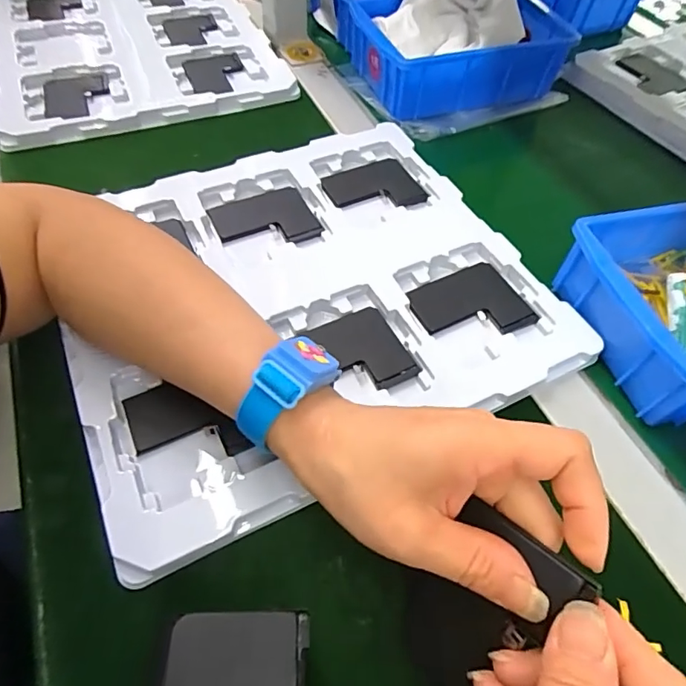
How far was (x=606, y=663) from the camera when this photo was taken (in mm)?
171

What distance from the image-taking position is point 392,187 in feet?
1.40

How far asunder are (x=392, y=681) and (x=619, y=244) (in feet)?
1.05

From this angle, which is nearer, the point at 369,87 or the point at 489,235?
the point at 489,235

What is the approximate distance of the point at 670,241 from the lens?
390 millimetres

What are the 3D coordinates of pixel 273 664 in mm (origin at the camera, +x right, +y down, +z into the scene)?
(-30, 137, 221)

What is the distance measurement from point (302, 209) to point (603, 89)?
38.0 cm

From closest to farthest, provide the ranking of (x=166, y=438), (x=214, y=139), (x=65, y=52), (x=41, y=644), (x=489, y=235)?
(x=41, y=644), (x=166, y=438), (x=489, y=235), (x=214, y=139), (x=65, y=52)

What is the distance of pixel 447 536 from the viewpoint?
194 mm

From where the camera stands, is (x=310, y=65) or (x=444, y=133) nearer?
(x=444, y=133)

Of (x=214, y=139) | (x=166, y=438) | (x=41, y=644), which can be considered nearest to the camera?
(x=41, y=644)

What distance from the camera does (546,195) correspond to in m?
0.52

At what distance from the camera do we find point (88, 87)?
47.1 centimetres

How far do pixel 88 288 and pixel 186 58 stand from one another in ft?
1.23

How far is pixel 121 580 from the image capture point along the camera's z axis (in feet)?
0.81

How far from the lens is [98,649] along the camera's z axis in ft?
0.77

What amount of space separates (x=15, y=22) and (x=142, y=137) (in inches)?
9.55

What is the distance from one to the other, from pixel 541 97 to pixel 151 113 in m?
0.41

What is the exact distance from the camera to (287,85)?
48.9 centimetres

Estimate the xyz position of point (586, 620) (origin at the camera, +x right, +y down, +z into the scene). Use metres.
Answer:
(0.082, 0.093, 0.178)

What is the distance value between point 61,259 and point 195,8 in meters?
0.48

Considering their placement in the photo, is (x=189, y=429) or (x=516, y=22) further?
(x=516, y=22)

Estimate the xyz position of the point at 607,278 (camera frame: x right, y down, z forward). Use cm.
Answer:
(16.6, -4.1, 31.8)
